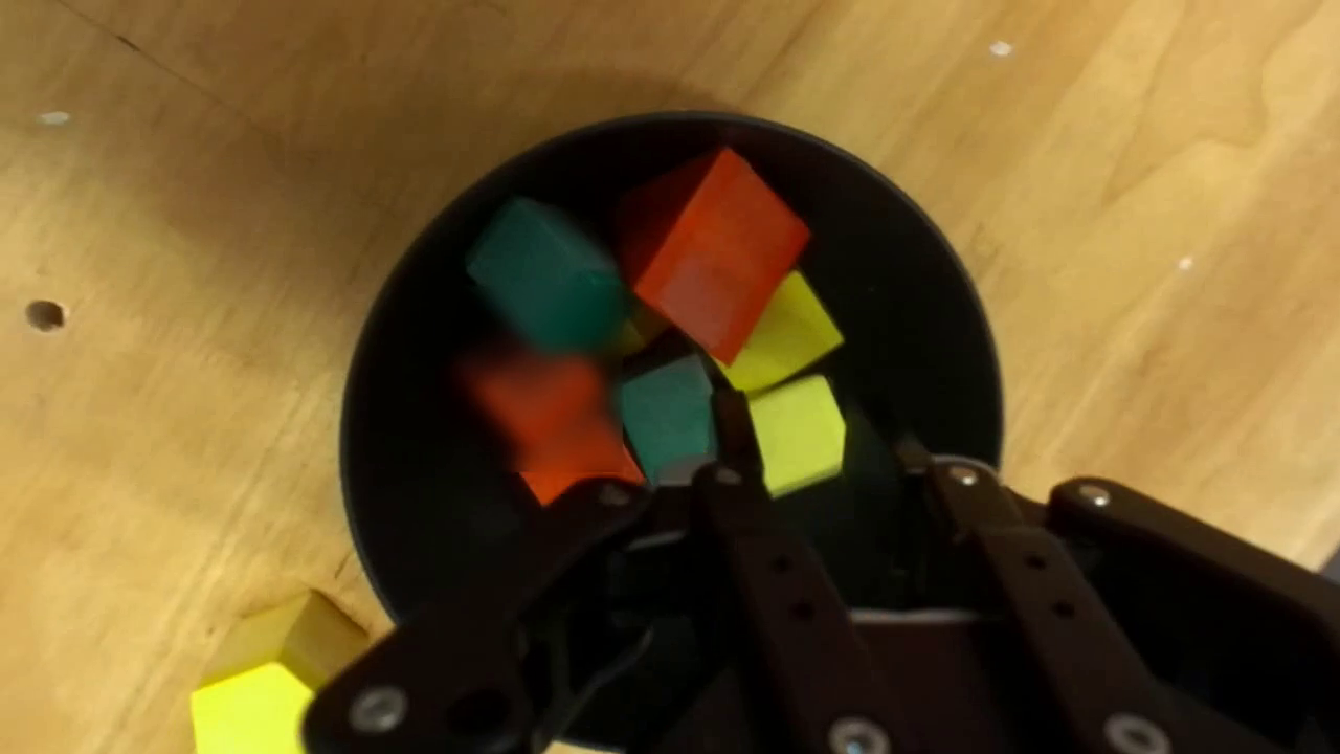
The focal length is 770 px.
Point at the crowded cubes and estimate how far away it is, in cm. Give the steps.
Position in the image: (723, 256)
Edges: (639, 188), (774, 293)
Size in pixels = √((774 - 639)² + (293 - 188)²) = 171 px
Real size ≈ 4.4 cm
Distance = focal length × real size / size in pixels = 770 × 4.4 / 171 = 19.8 cm
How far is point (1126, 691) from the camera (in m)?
0.073
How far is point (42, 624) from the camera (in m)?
0.243
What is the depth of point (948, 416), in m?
0.210
